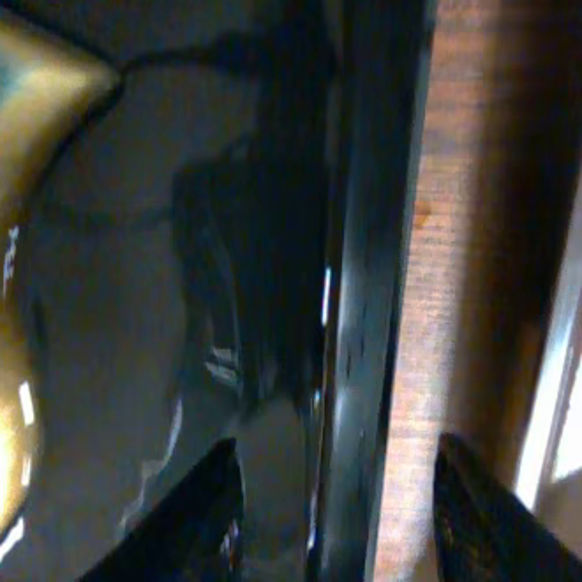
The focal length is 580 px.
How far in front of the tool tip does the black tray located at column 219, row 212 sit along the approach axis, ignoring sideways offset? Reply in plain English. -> The approach depth from the fingertips to the black tray located at column 219, row 212 is about 2.5 centimetres.
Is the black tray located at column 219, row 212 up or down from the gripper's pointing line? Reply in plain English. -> In the gripper's frame, pointing straight at the black tray located at column 219, row 212 requires the gripper to move up.
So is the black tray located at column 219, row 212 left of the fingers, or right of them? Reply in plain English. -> To line up with the black tray located at column 219, row 212, the gripper must shift left.
